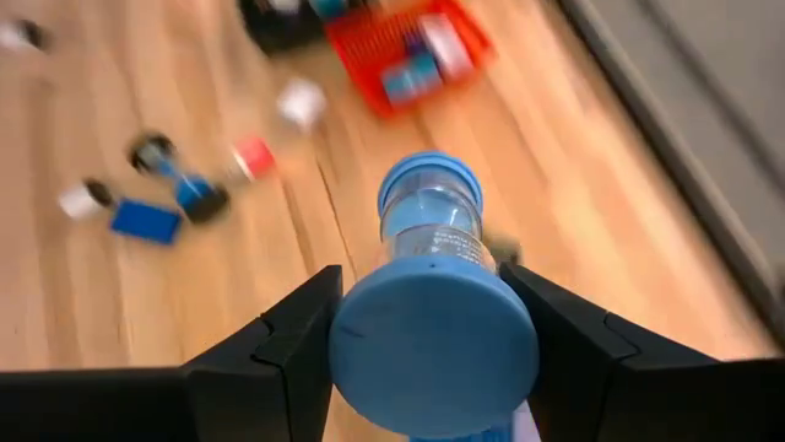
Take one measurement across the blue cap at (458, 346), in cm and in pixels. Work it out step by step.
Actual size: about 4.1 cm
Opposite edges: (330, 346), (536, 346)
Size in pixels = 536 - 330 = 206 px
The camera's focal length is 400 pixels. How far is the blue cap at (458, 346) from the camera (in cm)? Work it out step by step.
Distance from the camera = focal length * actual size / size in pixels = 400 * 4.1 / 206 = 8.0 cm
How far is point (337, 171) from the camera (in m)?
0.44
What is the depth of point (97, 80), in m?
0.47
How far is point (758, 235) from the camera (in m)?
0.43
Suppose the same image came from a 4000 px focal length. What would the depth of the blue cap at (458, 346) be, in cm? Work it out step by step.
Distance from the camera = focal length * actual size / size in pixels = 4000 * 4.1 / 206 = 79.6 cm
